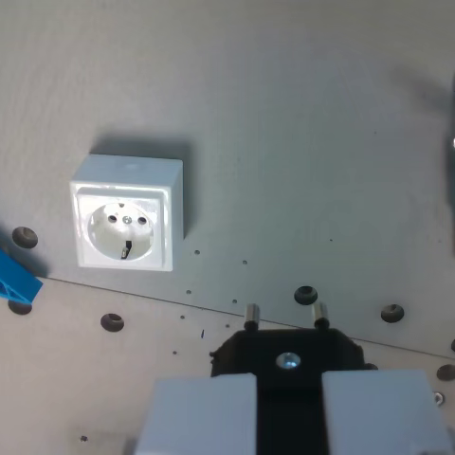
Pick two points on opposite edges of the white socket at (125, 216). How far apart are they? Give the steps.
Actual size ~ 7.3 cm
Endpoints: (123, 267), (129, 157)
Size in the image = sqrt((129 - 123)**2 + (267 - 157)**2) = 110 px
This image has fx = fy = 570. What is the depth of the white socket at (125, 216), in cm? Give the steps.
Distance from the camera = focal length * actual size / size in the image = 570 * 7.3 / 110 = 37.8 cm
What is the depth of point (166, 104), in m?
0.370
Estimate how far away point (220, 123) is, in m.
0.376
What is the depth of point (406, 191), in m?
0.399
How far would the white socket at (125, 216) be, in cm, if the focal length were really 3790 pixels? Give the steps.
Distance from the camera = focal length * actual size / size in the image = 3790 * 7.3 / 110 = 251.5 cm
